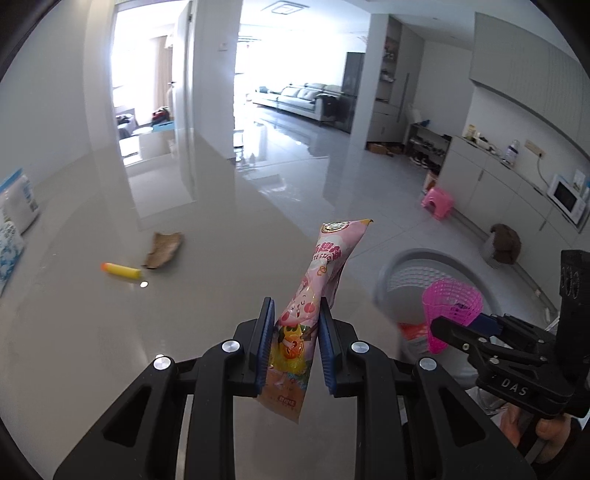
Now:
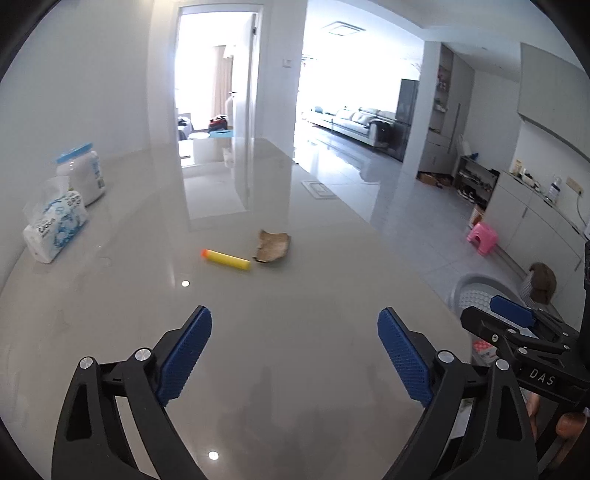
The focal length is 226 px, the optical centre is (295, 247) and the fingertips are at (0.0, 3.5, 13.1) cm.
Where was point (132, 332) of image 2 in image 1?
[64, 354]
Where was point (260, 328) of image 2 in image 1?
[147, 339]
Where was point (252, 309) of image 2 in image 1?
[141, 319]
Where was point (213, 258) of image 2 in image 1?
[111, 270]
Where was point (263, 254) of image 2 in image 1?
[154, 259]
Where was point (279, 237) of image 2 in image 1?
[172, 238]
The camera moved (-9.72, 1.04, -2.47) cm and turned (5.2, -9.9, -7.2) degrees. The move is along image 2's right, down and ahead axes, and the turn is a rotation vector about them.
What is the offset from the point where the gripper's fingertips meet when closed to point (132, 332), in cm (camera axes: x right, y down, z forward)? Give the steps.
Same point in image 1: (64, 354)
Lens distortion: too large to triangulate
Depth by eye ≈ 19.5 cm
Right of the camera ≈ -18.5 cm
Down from the camera ≈ 9.7 cm
Offset = (right, down, depth) − fingertips = (-18.5, 9.7, 19.5) − (0.0, 3.5, 13.1) = (-18.5, 6.2, 6.4) cm
Would closing now pinch that exact spot? no
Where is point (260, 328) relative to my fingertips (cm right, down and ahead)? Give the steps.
Same point in image 1: (147, 339)
Lens distortion: too large to triangulate
Depth by eye ≈ 22.7 cm
Right of the camera ≈ -3.6 cm
Down from the camera ≈ 8.6 cm
Offset = (right, down, depth) − fingertips = (-3.6, 8.6, 22.7) − (0.0, 3.5, 13.1) = (-3.6, 5.1, 9.6) cm
Would closing now pinch that exact spot? no
